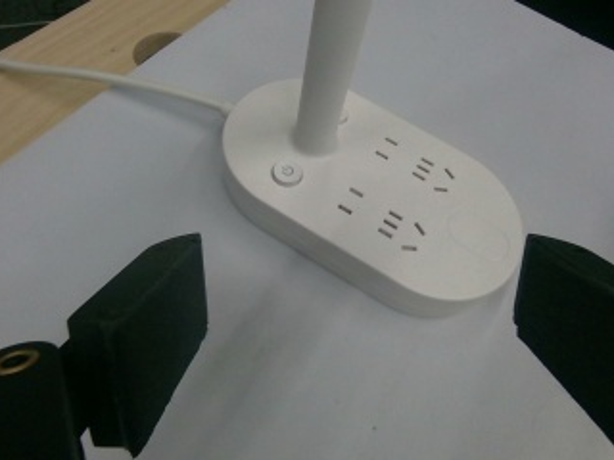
**Question:** Say the depth of point (334,225). Reply in plain English.
**Answer:** The distance from the camera to point (334,225) comes out to 8.3 inches.

**Question:** At which pixel can you see a button, and how far away, in inches? Write "unknown" for anything that's not in the picture.
**Answer:** (288,173), 8.7 inches

**Question:** Please compare point (43,23) and point (281,160) and say which is nearer to the camera. Reply in plain English.
**Answer:** Measured from the camera, the closer of point (43,23) and point (281,160) is point (281,160).

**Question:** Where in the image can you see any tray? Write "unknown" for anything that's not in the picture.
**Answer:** unknown

